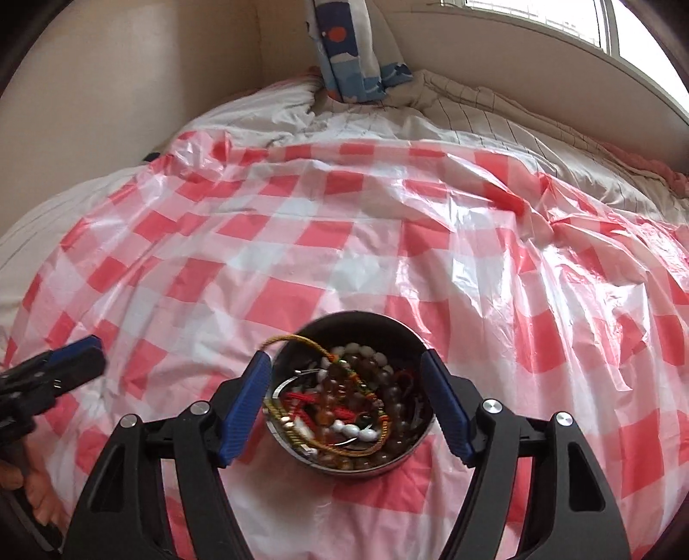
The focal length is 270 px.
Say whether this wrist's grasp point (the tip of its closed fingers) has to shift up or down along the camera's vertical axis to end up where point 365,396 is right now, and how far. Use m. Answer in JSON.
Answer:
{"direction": "down", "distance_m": 0.027}

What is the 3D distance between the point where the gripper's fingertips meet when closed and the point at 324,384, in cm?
3.4

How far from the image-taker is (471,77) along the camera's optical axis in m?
0.573

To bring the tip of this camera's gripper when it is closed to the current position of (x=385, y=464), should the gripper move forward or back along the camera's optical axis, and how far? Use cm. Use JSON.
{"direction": "back", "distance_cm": 2.9}

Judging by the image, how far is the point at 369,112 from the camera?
63.0cm

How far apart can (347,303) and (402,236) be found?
0.341 ft

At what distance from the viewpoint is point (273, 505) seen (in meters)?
0.115

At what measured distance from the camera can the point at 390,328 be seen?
0.159 m

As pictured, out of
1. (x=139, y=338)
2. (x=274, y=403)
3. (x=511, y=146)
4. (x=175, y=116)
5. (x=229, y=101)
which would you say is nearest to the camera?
(x=274, y=403)

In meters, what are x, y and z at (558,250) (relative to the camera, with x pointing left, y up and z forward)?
(-0.258, 0.046, 0.242)

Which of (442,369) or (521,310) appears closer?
(442,369)

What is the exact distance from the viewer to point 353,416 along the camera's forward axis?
139 millimetres

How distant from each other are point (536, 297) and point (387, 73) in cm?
81.0

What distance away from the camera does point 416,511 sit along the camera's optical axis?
0.352ft

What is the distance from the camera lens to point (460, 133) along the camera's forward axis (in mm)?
477

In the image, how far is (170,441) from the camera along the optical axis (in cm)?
5.9

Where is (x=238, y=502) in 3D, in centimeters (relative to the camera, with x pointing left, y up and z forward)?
(6.6, -13.2, 11.3)

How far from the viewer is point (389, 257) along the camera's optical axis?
10.25 inches

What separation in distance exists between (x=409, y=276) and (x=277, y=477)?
19.5 cm

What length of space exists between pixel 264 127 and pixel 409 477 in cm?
66.8

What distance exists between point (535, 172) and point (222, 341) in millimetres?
459

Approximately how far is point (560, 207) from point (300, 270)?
36.8cm

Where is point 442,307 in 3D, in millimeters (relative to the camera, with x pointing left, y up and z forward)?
(-78, -15, 205)

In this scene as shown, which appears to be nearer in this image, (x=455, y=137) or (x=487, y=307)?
(x=487, y=307)

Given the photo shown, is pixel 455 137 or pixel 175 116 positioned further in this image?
pixel 175 116

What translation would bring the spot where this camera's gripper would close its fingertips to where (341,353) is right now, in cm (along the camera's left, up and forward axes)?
(0.4, -0.6, 3.8)

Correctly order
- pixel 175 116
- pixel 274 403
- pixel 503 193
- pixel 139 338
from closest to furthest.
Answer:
pixel 274 403
pixel 139 338
pixel 503 193
pixel 175 116
